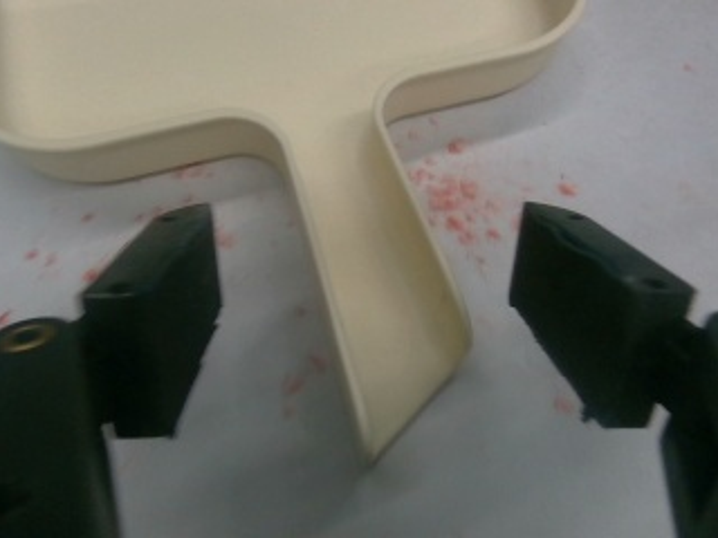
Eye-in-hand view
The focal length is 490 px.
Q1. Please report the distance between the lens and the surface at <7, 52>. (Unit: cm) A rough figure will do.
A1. Measured from the camera, the surface at <7, 52> is 15 centimetres away.

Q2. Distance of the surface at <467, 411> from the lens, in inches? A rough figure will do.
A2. Looking through the camera, the surface at <467, 411> is about 4 inches away.

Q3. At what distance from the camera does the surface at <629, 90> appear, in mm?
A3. The estimated depth of the surface at <629, 90> from the camera is 153 millimetres.

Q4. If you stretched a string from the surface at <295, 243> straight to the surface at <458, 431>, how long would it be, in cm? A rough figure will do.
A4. The surface at <295, 243> and the surface at <458, 431> are 6 centimetres apart.

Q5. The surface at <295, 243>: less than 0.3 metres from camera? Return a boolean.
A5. True

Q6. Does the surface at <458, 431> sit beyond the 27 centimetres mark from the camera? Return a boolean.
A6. False

